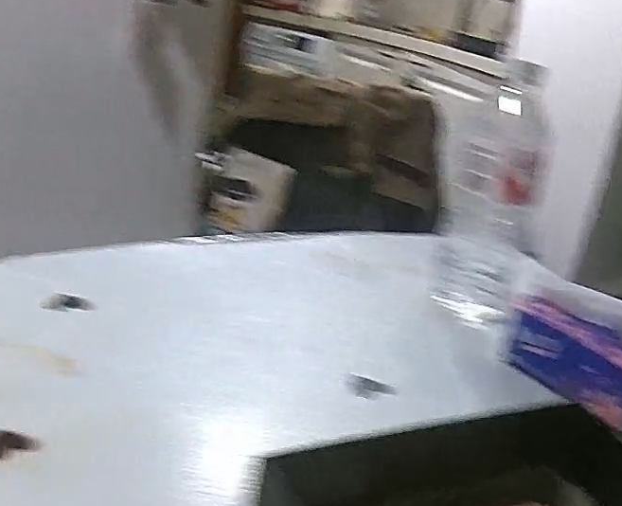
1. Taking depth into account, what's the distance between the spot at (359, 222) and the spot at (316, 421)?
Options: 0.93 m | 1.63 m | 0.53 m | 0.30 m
0.93 m
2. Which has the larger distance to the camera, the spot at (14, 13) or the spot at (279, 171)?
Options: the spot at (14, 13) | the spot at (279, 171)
the spot at (279, 171)
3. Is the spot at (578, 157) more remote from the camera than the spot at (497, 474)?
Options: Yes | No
Yes
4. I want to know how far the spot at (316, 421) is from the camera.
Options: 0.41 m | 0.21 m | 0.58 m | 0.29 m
0.41 m
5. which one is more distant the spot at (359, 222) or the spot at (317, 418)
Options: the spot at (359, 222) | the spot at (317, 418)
the spot at (359, 222)
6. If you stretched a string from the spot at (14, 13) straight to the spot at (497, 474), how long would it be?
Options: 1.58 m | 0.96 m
0.96 m
